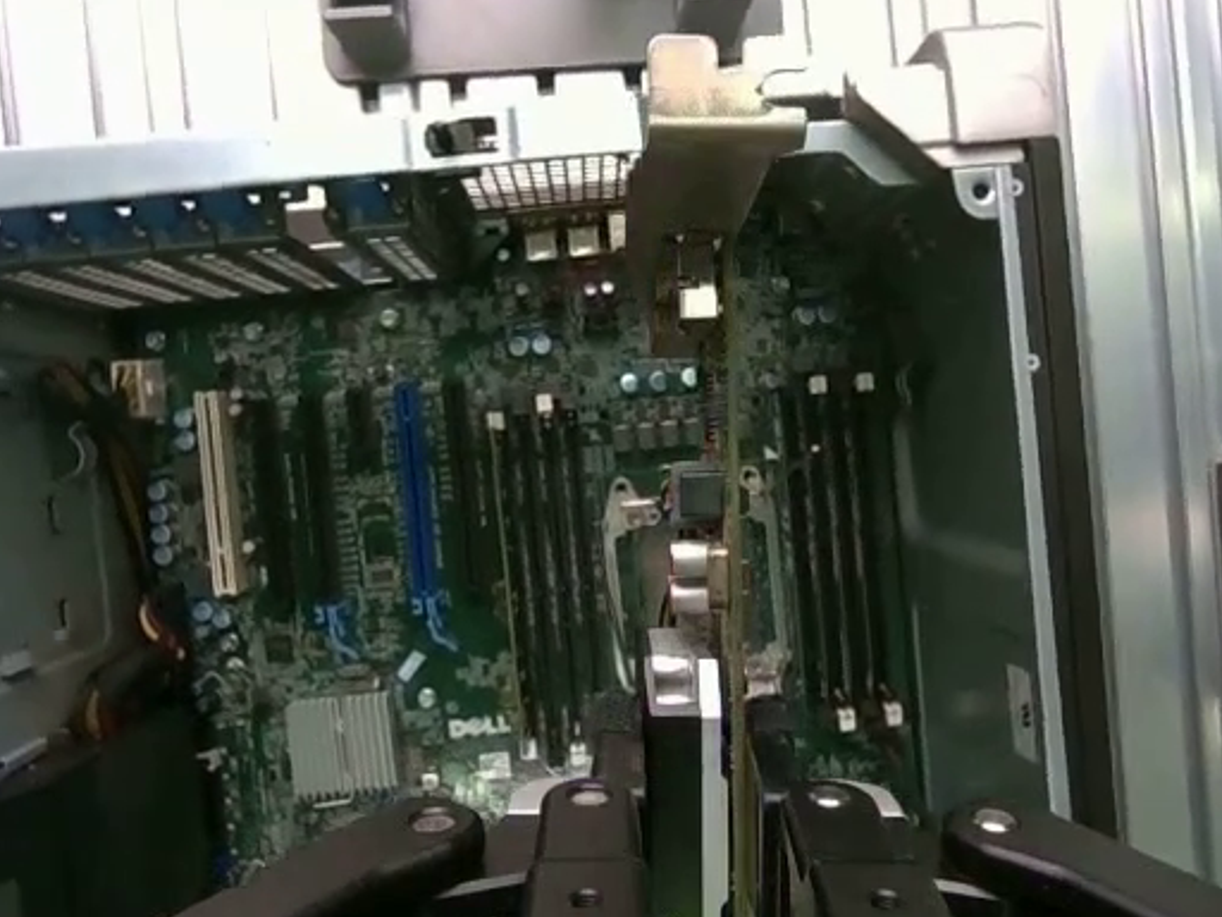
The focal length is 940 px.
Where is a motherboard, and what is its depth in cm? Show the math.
Pixel: (416, 488)
Opposite edges: (160, 576), (893, 496)
Apparent size = √((893 − 160)² + (576 − 496)²) = 737 px
Physical size ≈ 32.1 cm
Distance = focal length × physical size / apparent size = 940 × 32.1 / 737 = 40.9 cm
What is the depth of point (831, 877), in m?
0.09
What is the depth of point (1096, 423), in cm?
44.6
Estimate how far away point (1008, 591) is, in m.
0.31
